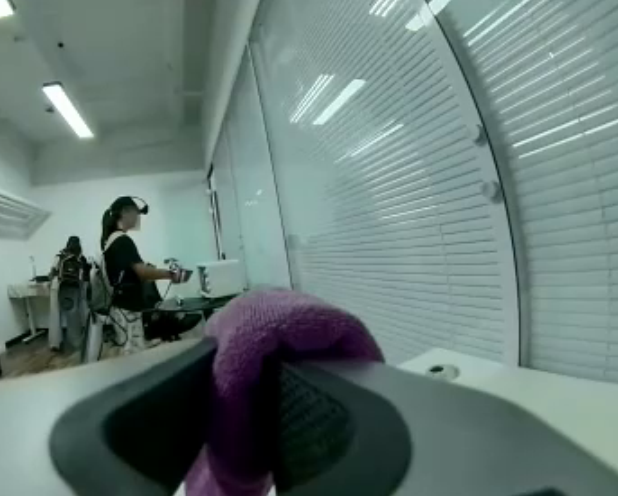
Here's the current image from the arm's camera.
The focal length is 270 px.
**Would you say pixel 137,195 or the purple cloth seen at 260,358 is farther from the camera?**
pixel 137,195

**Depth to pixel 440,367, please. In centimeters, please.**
55.2 centimetres

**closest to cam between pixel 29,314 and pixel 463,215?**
pixel 463,215

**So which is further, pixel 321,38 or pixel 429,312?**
pixel 321,38

